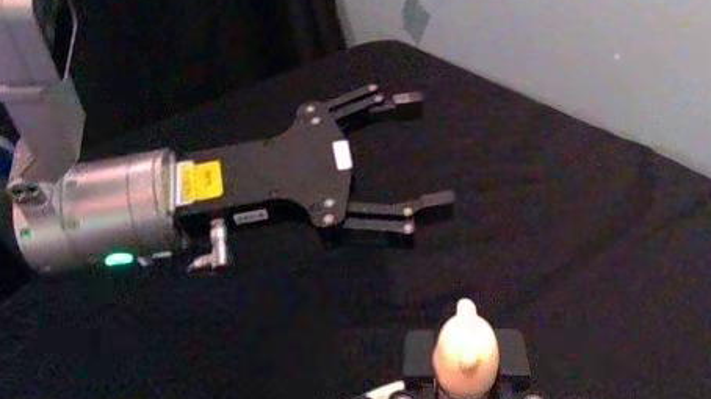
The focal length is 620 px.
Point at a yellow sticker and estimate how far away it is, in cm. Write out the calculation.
Pixel: (199, 182)
Edges: (178, 183), (223, 180)
Apparent span = √((223 - 178)² + (183 - 180)²) = 45 px
Physical span ≈ 2.4 cm
Depth = focal length × physical span / apparent span = 620 × 2.4 / 45 = 33.1 cm
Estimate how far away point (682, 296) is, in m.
0.395
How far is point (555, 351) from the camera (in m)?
0.374
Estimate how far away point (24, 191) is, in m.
0.290
